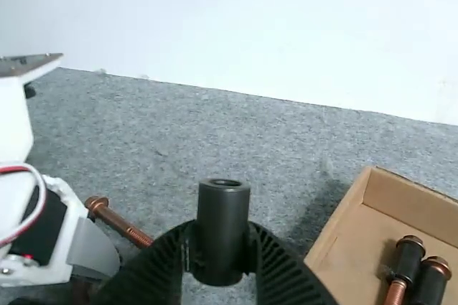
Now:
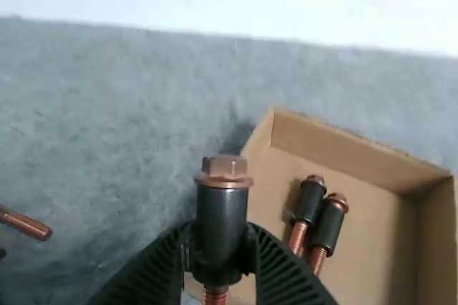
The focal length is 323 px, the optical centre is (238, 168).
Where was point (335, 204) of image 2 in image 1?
[436, 267]
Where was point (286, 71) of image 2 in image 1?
[374, 139]
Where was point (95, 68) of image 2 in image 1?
[204, 121]
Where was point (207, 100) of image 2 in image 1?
[299, 156]
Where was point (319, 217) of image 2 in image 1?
[419, 278]
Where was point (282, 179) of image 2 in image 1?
[376, 237]
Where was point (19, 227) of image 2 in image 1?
[136, 240]
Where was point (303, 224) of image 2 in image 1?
[401, 282]
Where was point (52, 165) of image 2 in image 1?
[165, 193]
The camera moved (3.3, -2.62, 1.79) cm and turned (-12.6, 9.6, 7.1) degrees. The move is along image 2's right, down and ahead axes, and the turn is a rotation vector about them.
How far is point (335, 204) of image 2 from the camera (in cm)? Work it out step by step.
In image 1: (436, 267)
Lens distortion: small
Without the rotation = (436, 267) rotated by (12.6, -9.6, -7.1) degrees = (368, 169)
Shift in y = 169 - 204 = -35 px
Pixels from centre = 169 - 168 = 1 px
Depth = (focal length × move down - pixels from centre × move ahead) / shift = (323 × (-2.62) - 1 × 1.79) / (-35) = (-846.26 - 1.79) / (-35) = -848.05 / (-35) = 24.2 cm
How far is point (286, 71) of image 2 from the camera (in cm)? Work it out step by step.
In image 1: (374, 139)
Lens distortion: small
Without the rotation = (374, 139) rotated by (12.6, -9.6, -7.1) degrees = (310, 55)
Shift in x = 310 - 286 = 24 px
Pixels from centre = 310 - 238 = 72 px
Depth = (focal length × move right - pixels from centre × move ahead) / shift = (323 × 3.3 - 72 × 1.79) / 24 = (1065.9 - 128.88) / 24 = 937.02 / 24 = 39.0 cm
